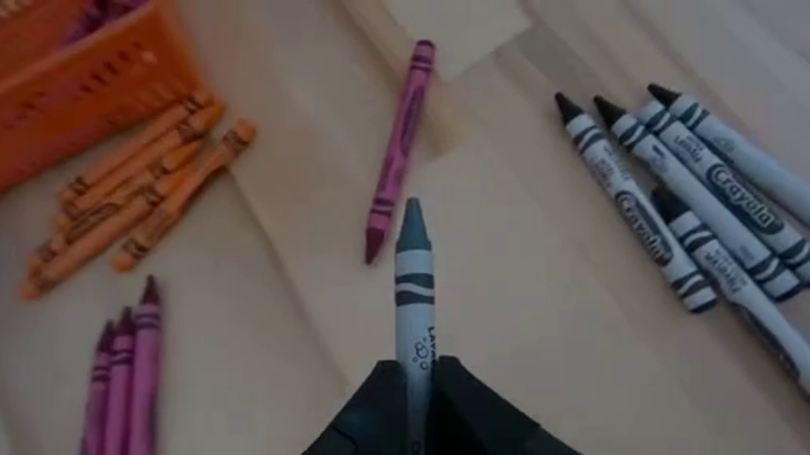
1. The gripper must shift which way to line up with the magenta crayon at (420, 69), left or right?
right
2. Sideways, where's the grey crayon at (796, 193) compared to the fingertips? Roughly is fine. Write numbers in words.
right five inches
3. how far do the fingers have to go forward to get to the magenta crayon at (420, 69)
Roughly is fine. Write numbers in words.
five inches
